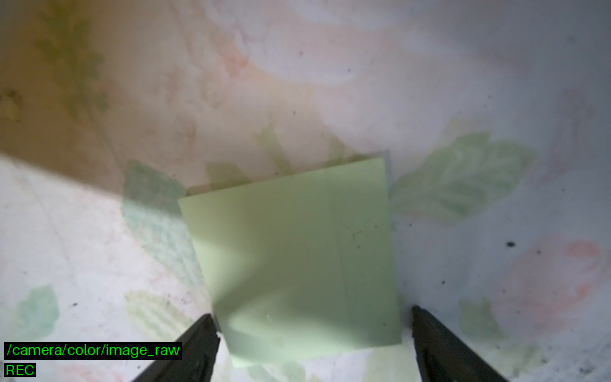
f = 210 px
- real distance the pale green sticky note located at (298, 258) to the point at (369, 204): 3.5 cm
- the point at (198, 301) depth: 9.6 cm
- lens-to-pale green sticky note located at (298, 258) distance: 8.9 cm
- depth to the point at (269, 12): 7.0 cm
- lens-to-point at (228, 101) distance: 7.6 cm
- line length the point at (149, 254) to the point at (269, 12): 9.9 cm
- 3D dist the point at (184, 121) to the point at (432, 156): 9.2 cm
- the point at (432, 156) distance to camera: 7.9 cm
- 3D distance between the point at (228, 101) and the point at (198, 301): 8.1 cm
